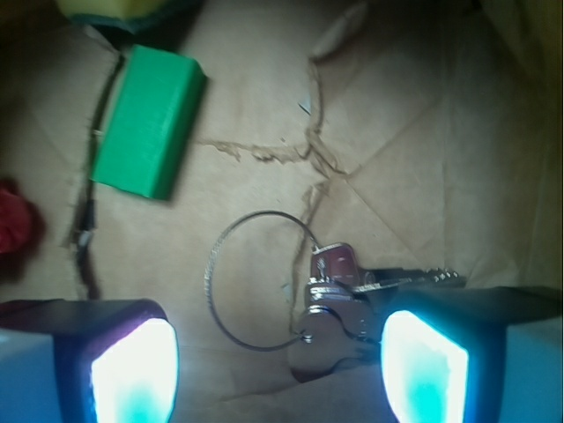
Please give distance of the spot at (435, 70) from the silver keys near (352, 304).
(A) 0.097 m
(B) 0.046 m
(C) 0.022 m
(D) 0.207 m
A
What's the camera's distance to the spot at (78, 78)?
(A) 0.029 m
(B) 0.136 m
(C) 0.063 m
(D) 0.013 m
B
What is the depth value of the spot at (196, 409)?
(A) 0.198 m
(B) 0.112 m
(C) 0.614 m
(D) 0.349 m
B
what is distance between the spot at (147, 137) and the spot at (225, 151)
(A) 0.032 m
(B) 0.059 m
A
